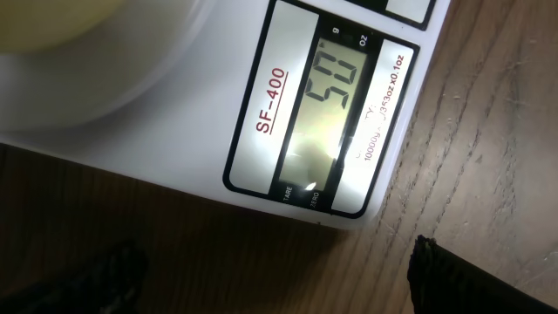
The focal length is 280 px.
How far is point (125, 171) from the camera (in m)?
0.099
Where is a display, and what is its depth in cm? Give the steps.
Location: (337, 64)
Endpoints: (303, 186), (343, 46)
Apparent span = sqrt((343 - 303)^2 + (186 - 46)^2) = 146 px
Physical span ≈ 5.2 cm
Depth = focal length * physical span / apparent span = 280 * 5.2 / 146 = 10.0 cm
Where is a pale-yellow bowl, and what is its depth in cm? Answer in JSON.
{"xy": [41, 23], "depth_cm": 7.4}
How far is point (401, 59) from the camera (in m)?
0.102
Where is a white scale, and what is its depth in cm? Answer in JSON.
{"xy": [266, 129], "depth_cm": 9.9}
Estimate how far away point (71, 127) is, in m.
0.094
